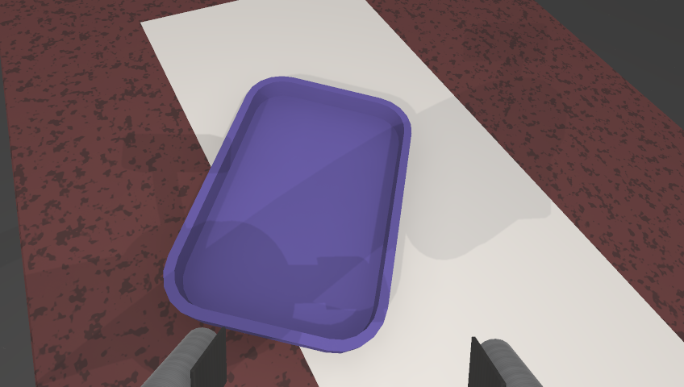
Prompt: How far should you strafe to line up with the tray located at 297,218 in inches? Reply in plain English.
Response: For the tray located at 297,218: 1.4 inches to the left.

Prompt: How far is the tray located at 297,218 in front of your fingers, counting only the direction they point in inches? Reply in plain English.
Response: 4.3 inches more.

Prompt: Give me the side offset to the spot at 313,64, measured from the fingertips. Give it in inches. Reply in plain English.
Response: 1.3 inches to the left or so.

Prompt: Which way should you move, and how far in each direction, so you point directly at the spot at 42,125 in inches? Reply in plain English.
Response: 8.7 inches to the left and 3.6 inches up, then it's aligned.

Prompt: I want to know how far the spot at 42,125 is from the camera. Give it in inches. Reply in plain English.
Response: Looks like 9.5 inches.

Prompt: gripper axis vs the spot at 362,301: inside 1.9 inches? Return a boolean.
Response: True

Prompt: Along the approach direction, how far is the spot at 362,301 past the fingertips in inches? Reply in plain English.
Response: 3.3 inches more.

